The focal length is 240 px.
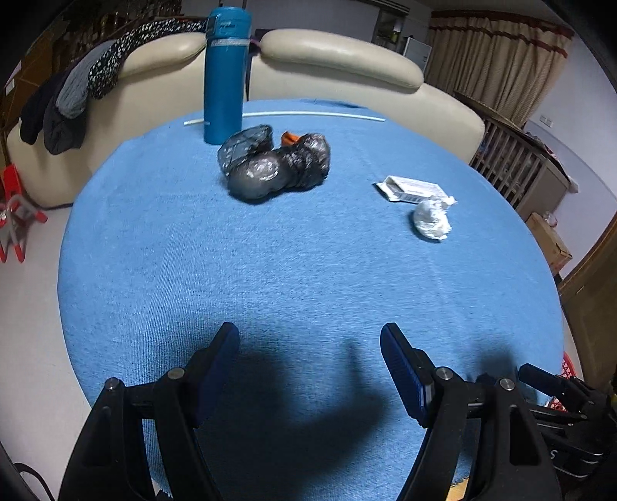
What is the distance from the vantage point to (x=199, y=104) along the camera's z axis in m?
0.57

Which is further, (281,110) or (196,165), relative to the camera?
(281,110)

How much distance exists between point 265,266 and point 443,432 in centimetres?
16.3

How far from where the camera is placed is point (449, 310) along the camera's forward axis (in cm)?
18.6

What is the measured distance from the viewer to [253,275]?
0.18m

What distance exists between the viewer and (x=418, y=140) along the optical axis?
55.0 centimetres

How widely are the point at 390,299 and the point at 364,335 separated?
0.04 m

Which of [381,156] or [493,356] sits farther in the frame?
[381,156]

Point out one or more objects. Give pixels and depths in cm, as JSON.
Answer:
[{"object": "round blue-clothed table", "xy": [309, 278], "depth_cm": 18.4}, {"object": "crumpled white paper ball", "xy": [431, 219], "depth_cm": 22.5}, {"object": "flat white carton", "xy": [411, 189], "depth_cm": 28.2}, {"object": "tall blue flask", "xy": [226, 73], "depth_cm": 23.6}, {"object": "crumpled black plastic bag", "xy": [276, 162], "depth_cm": 21.4}]

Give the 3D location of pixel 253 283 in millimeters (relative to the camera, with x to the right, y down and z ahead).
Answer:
(-41, 13, 171)

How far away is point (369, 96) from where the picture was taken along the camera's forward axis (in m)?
0.59

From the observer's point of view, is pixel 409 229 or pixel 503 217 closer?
pixel 409 229

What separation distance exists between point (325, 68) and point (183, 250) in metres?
0.69

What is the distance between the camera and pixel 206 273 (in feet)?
0.56

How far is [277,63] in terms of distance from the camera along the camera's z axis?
0.51 m

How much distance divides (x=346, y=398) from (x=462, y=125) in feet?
3.09

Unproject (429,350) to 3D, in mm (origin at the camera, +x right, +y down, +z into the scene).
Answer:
(94, 66, 158)

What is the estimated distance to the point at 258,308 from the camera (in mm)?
159
